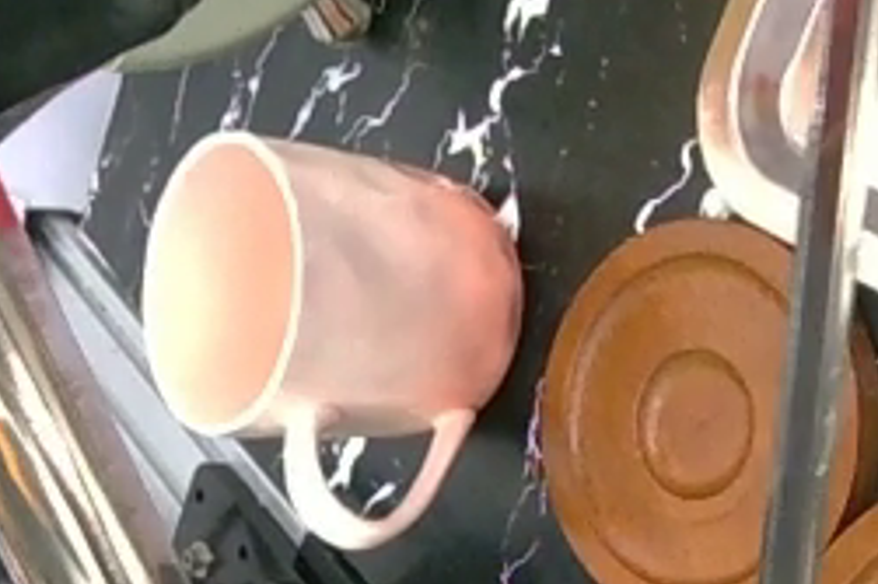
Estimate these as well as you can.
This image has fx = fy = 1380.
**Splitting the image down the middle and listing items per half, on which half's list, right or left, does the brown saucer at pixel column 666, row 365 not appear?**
Left

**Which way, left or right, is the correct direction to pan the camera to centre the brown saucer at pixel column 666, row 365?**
Right

